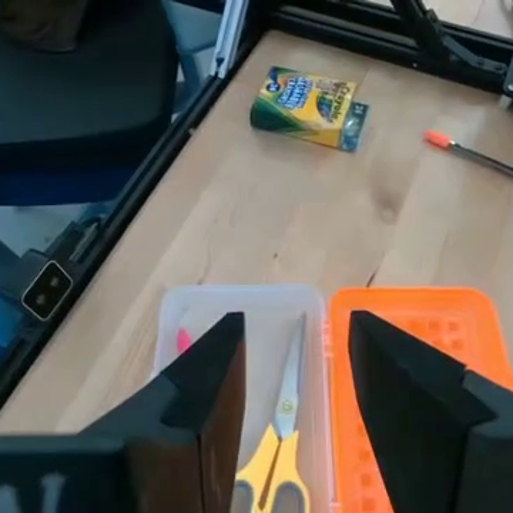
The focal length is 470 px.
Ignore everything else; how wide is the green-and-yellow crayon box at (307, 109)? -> Around 7.1 centimeters across.
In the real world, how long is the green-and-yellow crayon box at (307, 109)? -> Around 11.9 centimeters long.
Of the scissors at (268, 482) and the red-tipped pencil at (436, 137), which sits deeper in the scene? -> My answer is the red-tipped pencil.
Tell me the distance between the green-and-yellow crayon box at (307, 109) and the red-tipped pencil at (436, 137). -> Around 14.3 centimeters, point to point.
